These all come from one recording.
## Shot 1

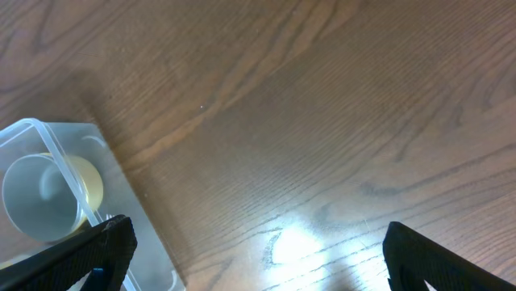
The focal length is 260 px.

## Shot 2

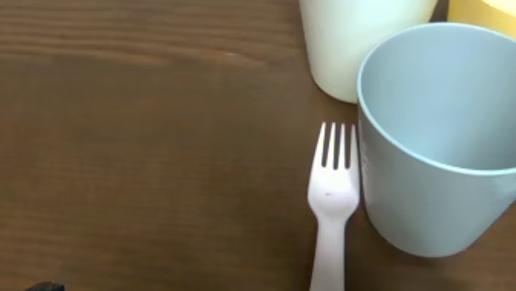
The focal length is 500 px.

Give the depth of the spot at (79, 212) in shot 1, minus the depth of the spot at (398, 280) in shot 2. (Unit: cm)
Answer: 11.6 centimetres.
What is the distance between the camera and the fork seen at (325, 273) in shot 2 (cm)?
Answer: 22.0 centimetres.
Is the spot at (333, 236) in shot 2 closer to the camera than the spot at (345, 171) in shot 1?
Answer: Yes.
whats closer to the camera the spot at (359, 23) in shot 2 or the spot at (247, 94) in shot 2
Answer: The spot at (359, 23) in shot 2.
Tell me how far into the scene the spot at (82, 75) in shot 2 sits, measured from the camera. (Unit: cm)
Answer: 31.7 centimetres.
